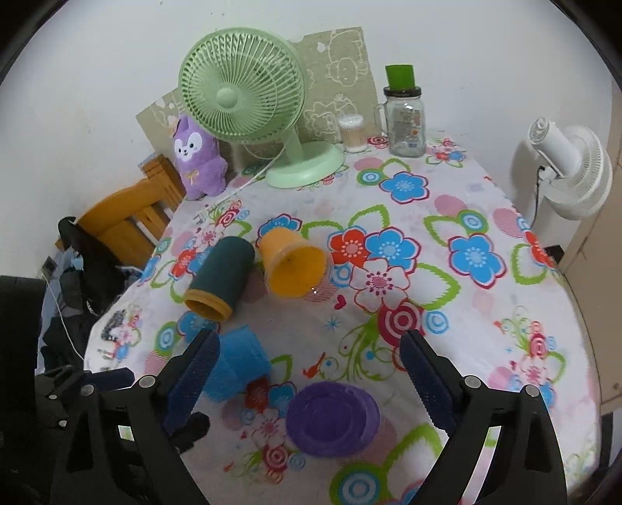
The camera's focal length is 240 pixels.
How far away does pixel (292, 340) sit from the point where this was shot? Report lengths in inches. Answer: 10.0in
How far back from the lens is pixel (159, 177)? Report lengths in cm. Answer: 53.7cm
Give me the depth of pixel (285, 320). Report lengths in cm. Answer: 27.2cm
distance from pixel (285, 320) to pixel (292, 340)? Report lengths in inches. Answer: 1.1in
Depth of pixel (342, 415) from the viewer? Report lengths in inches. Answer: 4.9in
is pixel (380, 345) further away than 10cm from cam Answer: yep
